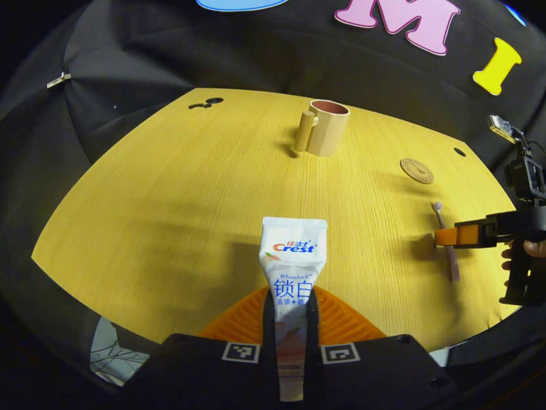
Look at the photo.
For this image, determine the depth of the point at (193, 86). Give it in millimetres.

Approximately 577mm

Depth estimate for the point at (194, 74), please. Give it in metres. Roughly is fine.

Approximately 0.53m

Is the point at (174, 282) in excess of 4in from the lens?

Yes

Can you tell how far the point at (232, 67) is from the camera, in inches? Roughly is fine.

Approximately 20in

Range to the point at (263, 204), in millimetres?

Approximately 295mm

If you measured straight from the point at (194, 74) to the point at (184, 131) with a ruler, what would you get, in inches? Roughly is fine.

Approximately 13in

